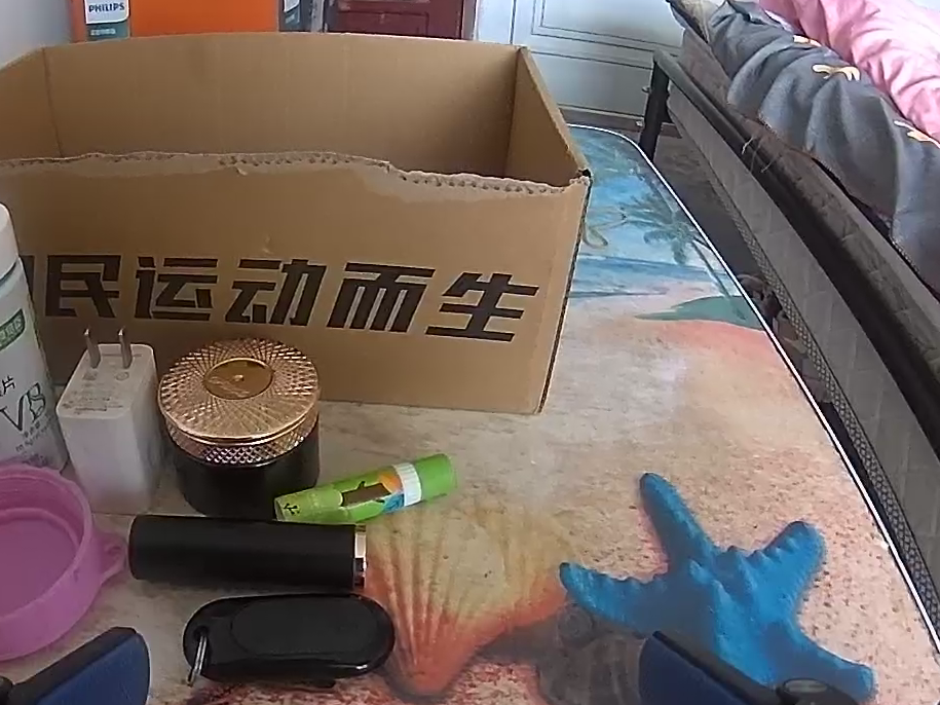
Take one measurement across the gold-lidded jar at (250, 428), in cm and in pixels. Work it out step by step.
Actual size: about 5.1 cm
Opposite edges: (166, 428), (316, 428)
Apparent size = 316 - 166 = 150 px
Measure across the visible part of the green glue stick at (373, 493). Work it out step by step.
Actual size: about 6.6 cm
Opposite edges: (279, 520), (453, 472)
Apparent size = sqrt((453 - 279)^2 + (520 - 472)^2) = 180 px
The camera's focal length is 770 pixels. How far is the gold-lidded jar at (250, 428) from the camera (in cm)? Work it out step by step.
Distance = focal length * actual size / apparent size = 770 * 5.1 / 150 = 26.2 cm
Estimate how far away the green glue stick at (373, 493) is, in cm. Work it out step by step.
Distance = focal length * actual size / apparent size = 770 * 6.6 / 180 = 28.2 cm
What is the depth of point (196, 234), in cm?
27.1
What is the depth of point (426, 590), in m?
0.26
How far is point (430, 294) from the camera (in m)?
0.29
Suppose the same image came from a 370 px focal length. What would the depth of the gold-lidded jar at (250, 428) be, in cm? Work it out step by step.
Distance = focal length * actual size / apparent size = 370 * 5.1 / 150 = 12.6 cm
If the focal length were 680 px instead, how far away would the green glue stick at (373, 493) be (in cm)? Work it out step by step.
Distance = focal length * actual size / apparent size = 680 * 6.6 / 180 = 24.9 cm
